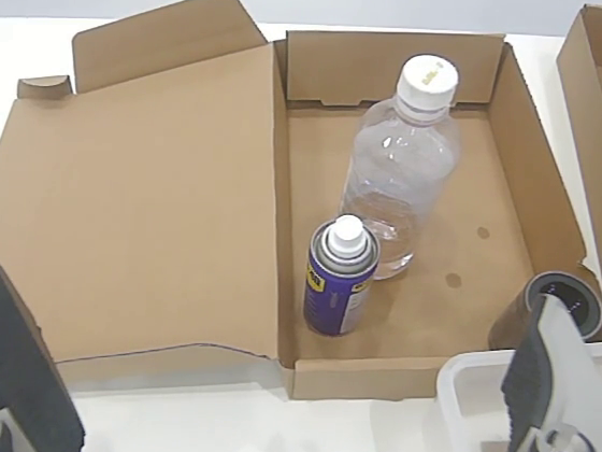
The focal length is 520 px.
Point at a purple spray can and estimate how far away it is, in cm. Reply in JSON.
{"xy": [334, 282], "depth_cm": 32.5}
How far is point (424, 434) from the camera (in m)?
0.359
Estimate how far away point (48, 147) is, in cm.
47.9
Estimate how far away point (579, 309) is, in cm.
33.3
